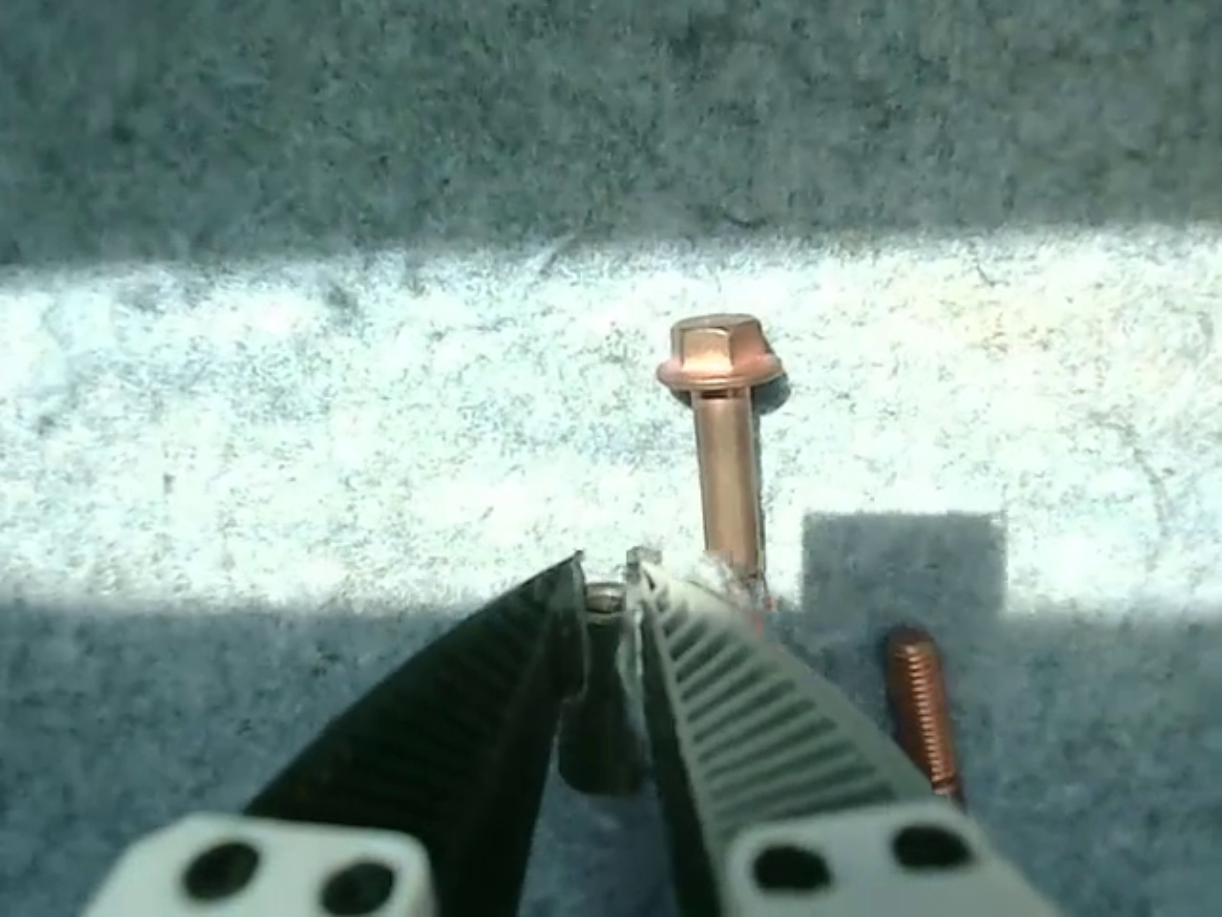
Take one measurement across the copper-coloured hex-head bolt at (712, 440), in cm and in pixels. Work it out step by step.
True size ≈ 3.8 cm
Opposite edges: (704, 529), (725, 314)
Apparent size = √((725 - 704)² + (529 - 314)²) = 216 px
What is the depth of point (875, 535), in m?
0.158
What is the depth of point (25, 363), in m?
0.151
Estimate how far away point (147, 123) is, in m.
0.143
